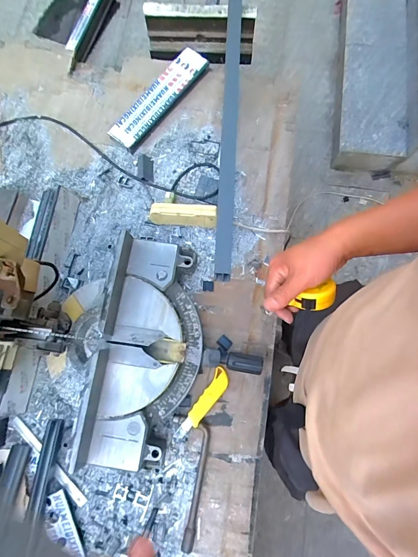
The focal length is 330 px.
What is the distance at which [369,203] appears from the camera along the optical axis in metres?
1.645

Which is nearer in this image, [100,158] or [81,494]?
[81,494]

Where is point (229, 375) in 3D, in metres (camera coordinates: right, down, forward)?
(0.047, 0.223, 0.763)

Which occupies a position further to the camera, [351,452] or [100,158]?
[100,158]

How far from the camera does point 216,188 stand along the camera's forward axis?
86.8cm

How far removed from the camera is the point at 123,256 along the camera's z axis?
0.743 metres

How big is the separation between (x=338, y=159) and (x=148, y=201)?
3.792 feet

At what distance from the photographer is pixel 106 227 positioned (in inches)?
33.26

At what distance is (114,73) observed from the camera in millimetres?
978

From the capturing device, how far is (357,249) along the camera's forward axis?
462mm

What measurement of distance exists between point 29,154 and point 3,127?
11.4 centimetres

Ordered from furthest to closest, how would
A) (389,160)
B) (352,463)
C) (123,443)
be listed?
(389,160) > (123,443) > (352,463)

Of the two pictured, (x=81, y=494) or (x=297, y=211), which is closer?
(x=81, y=494)

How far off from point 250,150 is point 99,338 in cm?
61.0

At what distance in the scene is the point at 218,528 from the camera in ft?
2.280

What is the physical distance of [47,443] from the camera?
730 millimetres

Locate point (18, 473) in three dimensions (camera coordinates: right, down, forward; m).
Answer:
(-0.413, 0.424, 0.726)

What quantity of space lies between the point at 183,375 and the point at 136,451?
0.556 feet

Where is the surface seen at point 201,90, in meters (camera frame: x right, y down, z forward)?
(-0.022, -0.531, 0.945)

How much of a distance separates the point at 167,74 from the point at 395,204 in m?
0.774

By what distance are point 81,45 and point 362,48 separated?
1.563 meters

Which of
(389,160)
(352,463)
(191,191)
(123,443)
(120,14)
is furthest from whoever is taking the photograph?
(120,14)

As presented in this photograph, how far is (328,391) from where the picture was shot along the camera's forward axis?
0.343 m
